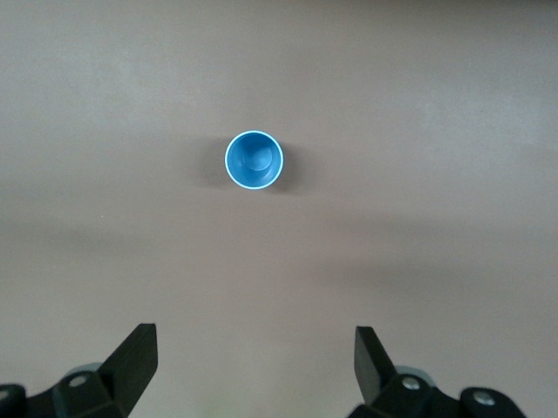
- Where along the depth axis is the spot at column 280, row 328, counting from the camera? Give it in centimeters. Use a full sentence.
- As far as I can tell, the spot at column 280, row 328 is 62 centimeters from the camera.
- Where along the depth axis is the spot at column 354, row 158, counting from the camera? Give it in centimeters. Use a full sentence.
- As far as I can tell, the spot at column 354, row 158 is 56 centimeters from the camera.
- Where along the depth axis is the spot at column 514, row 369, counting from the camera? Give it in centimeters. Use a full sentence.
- As far as I can tell, the spot at column 514, row 369 is 65 centimeters from the camera.
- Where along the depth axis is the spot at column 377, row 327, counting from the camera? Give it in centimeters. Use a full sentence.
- As far as I can tell, the spot at column 377, row 327 is 62 centimeters from the camera.
